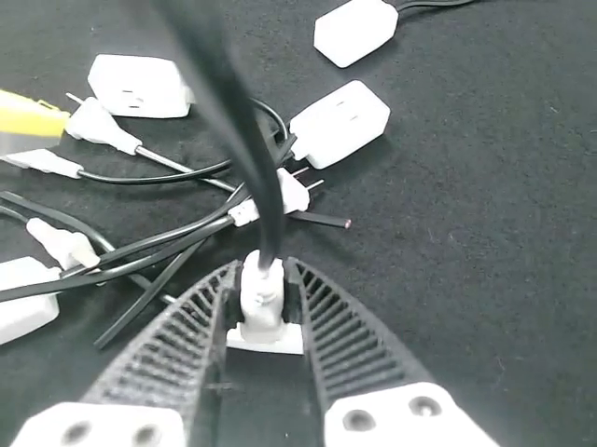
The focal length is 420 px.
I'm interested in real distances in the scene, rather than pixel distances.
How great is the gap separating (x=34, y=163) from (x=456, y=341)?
0.735 ft

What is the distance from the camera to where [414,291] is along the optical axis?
7.86 inches

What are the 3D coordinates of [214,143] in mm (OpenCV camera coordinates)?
(-45, -41, 239)

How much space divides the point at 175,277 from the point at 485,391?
5.76 inches

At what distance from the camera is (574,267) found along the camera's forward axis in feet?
0.67

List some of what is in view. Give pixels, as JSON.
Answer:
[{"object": "white plastic socket block", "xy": [264, 336]}]

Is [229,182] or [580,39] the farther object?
[580,39]

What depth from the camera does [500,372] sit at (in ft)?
0.60

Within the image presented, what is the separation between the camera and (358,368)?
8.7 cm

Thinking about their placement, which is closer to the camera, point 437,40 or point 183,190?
point 183,190

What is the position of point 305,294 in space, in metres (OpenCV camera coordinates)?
(0.003, 0.021, 0.113)

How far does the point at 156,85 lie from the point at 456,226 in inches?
6.81

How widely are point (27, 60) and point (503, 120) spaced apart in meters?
0.29

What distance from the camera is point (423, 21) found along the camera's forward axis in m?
0.28

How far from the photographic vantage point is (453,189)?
0.737 ft

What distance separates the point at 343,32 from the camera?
249 mm

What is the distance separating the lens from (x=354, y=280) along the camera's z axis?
20.2 cm

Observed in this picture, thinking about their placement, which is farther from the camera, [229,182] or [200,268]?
[229,182]
